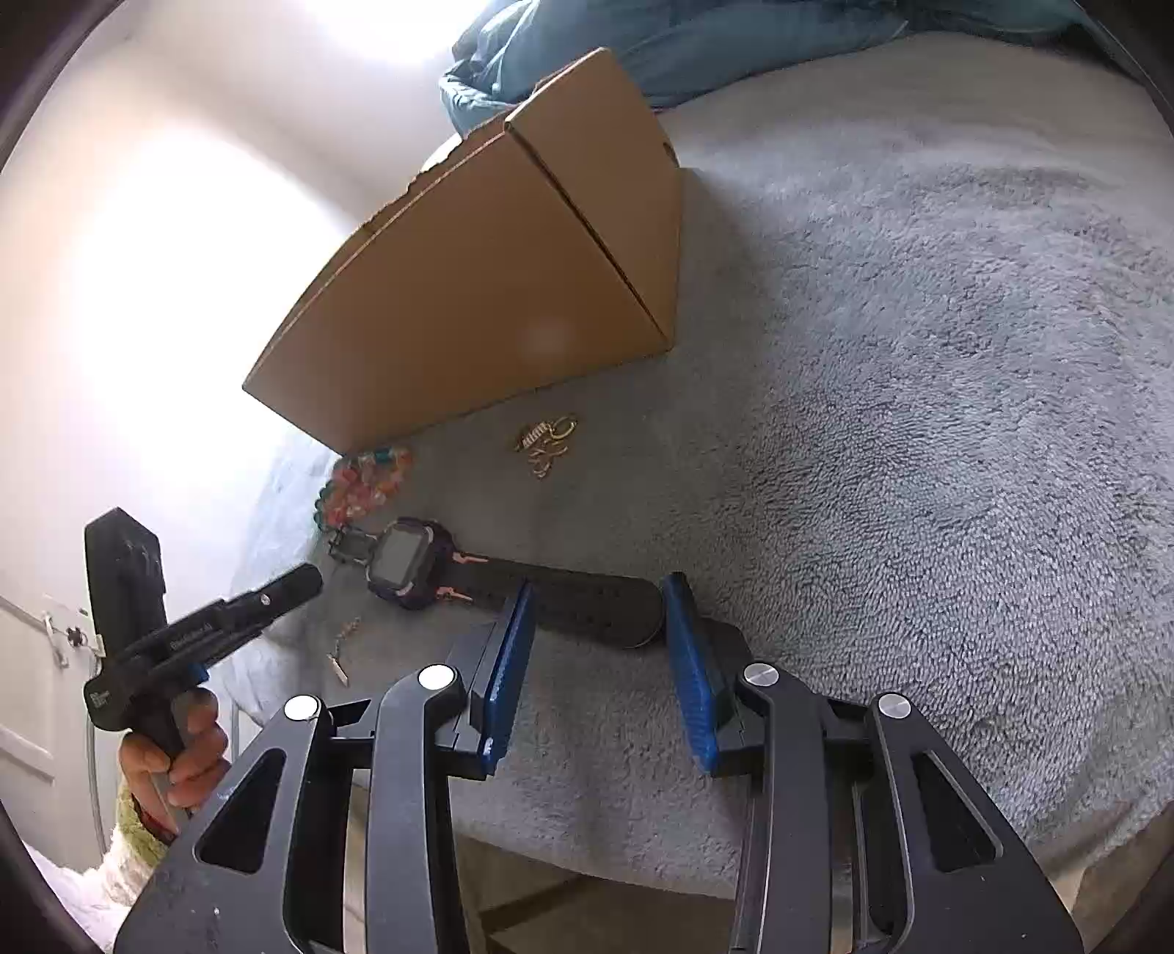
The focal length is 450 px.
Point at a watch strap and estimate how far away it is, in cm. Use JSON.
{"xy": [617, 610], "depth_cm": 13.1}
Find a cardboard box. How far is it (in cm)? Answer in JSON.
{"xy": [523, 266], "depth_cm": 14.9}
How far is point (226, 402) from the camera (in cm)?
106.3
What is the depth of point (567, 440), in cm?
19.1
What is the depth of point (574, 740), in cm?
11.9
